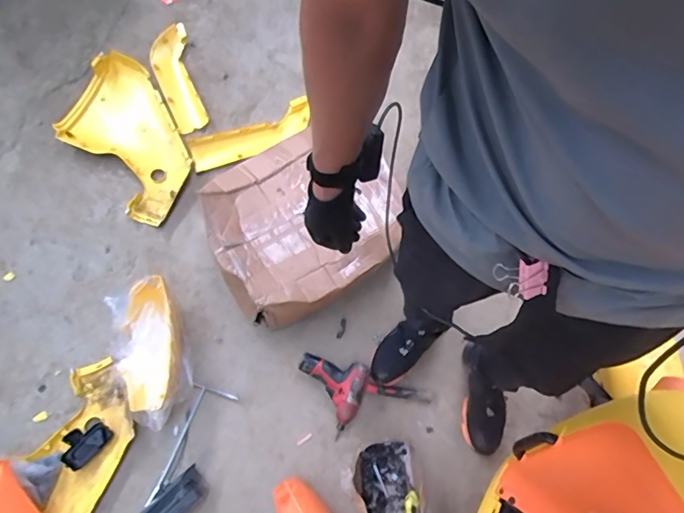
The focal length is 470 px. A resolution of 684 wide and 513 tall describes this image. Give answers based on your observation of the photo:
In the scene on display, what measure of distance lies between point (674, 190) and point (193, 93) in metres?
1.53

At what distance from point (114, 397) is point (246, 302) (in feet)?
1.31

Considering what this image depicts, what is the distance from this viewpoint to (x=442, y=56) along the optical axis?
13.56 inches

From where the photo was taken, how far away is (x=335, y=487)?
1117 mm

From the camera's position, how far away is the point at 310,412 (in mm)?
1170

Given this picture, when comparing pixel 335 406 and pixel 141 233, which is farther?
pixel 141 233

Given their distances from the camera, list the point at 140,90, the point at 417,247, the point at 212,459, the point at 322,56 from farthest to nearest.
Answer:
the point at 140,90
the point at 212,459
the point at 417,247
the point at 322,56

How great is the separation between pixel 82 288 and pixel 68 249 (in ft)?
0.51

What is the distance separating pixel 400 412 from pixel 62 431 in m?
0.81

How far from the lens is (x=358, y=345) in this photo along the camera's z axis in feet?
4.09

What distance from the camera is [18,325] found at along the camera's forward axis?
1293 mm

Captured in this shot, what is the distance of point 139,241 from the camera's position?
4.483 feet

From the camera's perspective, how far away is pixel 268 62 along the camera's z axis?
1.59 metres

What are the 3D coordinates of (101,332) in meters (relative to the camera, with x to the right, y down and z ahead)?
(-0.616, 0.196, 1.233)

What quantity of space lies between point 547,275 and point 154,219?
1.25 m

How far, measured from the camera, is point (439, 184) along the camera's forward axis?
0.42 metres

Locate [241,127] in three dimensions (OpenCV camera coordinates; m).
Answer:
(-0.316, -0.408, 1.500)

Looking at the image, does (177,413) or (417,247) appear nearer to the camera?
(417,247)

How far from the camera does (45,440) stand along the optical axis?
3.737ft

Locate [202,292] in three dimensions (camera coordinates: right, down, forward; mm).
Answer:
(-379, 99, 1301)

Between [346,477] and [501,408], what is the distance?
407mm

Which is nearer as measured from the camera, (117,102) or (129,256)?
(129,256)

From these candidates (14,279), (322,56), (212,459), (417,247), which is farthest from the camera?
(14,279)
